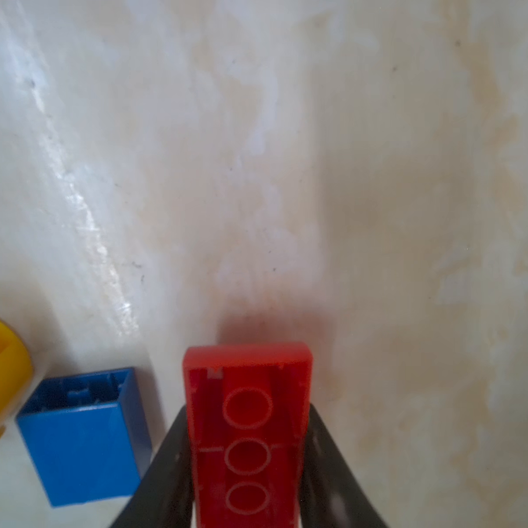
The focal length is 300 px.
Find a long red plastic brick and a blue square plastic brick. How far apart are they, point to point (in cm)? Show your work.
Long red plastic brick: at (248, 370), depth ≈ 7.3 cm
Blue square plastic brick: at (89, 439), depth ≈ 9.4 cm
Offset in the image plane ≈ 5.8 cm
Depth offset = 9.4 − 7.3 = 2.1 cm
Straight-line distance = √(offset in the image plane² + depth offset²) = √(5.8² + 2.1²) = 6.2 cm
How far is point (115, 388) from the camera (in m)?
0.10
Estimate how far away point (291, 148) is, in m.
0.09
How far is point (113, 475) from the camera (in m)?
0.10
